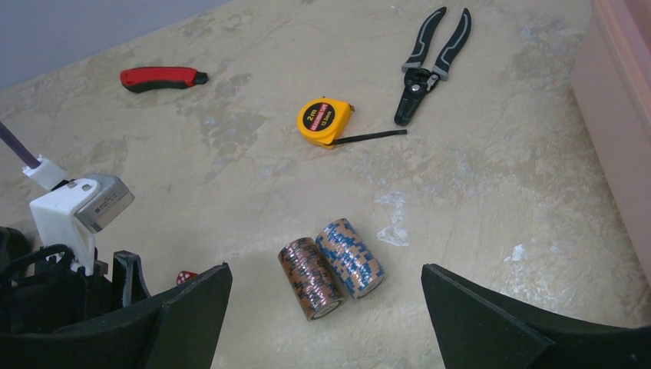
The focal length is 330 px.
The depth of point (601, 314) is 26.5 cm.
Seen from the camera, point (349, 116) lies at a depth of 39.9 cm.
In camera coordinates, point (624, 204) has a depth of 26.8 cm.
